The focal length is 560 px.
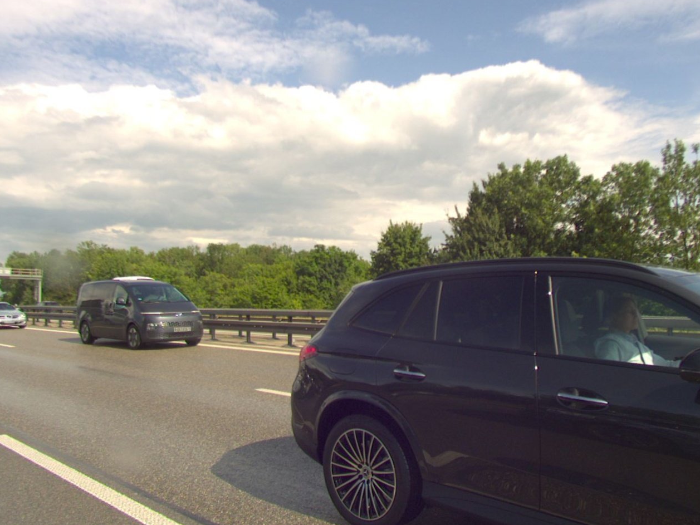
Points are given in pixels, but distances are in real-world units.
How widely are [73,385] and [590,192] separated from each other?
117ft

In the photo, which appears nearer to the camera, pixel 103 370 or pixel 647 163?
pixel 103 370

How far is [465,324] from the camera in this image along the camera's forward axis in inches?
146

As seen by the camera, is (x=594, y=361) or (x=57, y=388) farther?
(x=57, y=388)

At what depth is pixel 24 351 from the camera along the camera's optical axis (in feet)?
52.2

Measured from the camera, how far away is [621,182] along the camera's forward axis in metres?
34.8

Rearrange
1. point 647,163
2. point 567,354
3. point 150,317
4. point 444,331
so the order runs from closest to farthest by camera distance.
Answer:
point 567,354 < point 444,331 < point 150,317 < point 647,163

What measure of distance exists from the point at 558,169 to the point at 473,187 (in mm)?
7212

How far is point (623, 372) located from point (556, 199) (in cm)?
4210

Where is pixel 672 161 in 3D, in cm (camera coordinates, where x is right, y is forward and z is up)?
(1921, 3285, 586)

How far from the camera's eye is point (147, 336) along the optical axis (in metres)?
15.4

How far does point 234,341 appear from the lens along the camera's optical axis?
19.0m

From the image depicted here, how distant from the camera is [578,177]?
39007 millimetres

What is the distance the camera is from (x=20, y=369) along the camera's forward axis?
1176 centimetres

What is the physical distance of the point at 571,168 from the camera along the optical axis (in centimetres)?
3980

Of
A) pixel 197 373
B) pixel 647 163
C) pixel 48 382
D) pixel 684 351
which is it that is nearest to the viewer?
pixel 684 351

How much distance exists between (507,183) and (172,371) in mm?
33361

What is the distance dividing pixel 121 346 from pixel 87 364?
3.32m

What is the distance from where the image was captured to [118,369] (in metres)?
11.4

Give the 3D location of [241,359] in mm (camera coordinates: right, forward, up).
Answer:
(-2491, 12835, -2202)

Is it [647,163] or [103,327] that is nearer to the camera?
[103,327]

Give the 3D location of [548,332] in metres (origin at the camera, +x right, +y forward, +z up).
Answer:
(1.36, 3.74, -0.47)

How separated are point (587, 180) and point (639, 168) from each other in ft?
12.5
